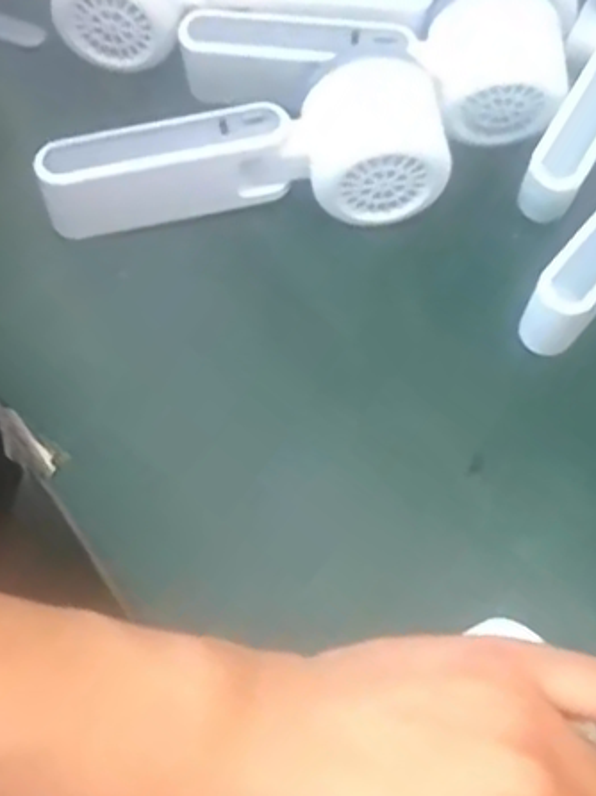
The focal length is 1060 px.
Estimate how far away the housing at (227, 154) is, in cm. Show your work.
Opposite edges: (52, 228), (442, 122)
True size ≈ 17.1 cm
Size in the image = √((442 - 52)² + (228 - 122)²) = 404 px
Distance from the camera = focal length × true size / size in the image = 1060 × 17.1 / 404 = 44.9 cm
